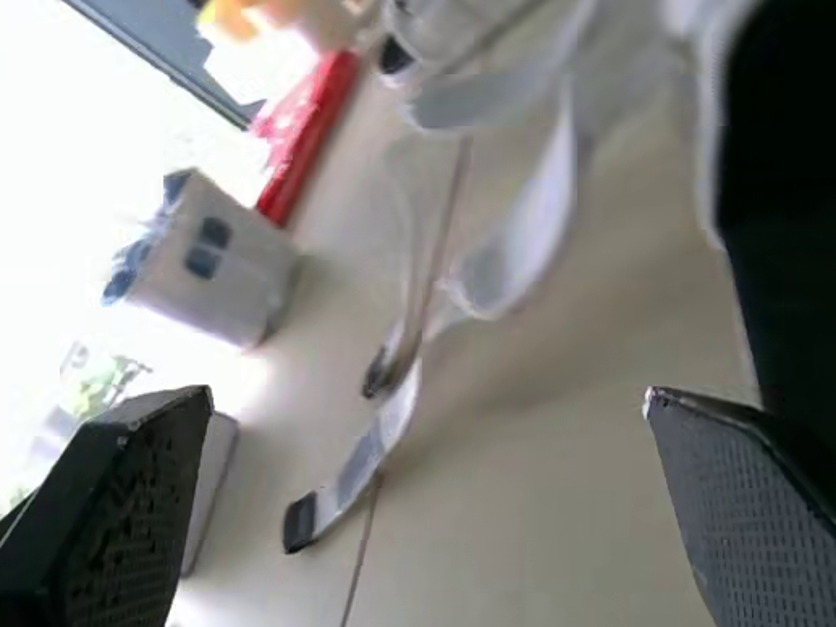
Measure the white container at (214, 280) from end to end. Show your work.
Physical size ~ 12.2 cm
Endpoints: (149, 236), (278, 323)
Apparent size = sqrt((278 - 149)**2 + (323 - 236)**2) = 156 px
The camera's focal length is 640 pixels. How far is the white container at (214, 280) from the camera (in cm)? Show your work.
Depth = focal length * physical size / apparent size = 640 * 12.2 / 156 = 50.1 cm
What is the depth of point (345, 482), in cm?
30.9
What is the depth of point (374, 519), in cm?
28.3
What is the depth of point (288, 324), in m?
0.503
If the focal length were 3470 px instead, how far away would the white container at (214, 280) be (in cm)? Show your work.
Depth = focal length * physical size / apparent size = 3470 * 12.2 / 156 = 271.4 cm
